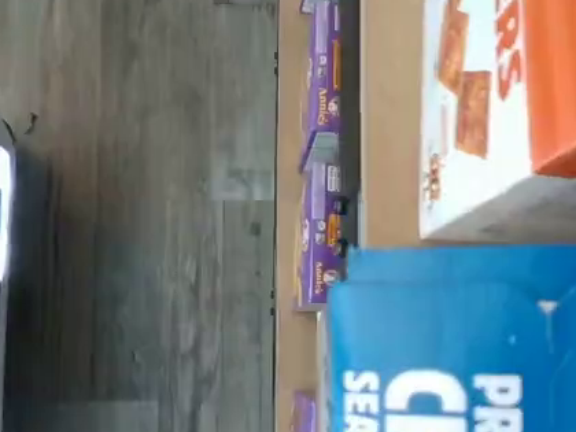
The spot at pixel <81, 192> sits 1053 mm from the camera.
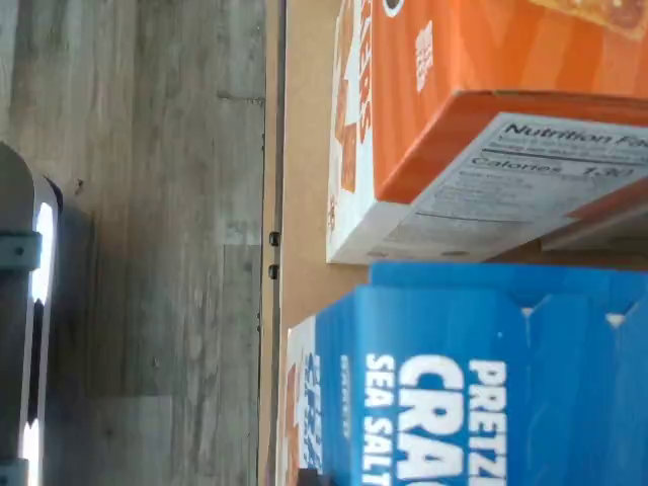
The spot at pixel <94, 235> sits 1012 mm from the camera.
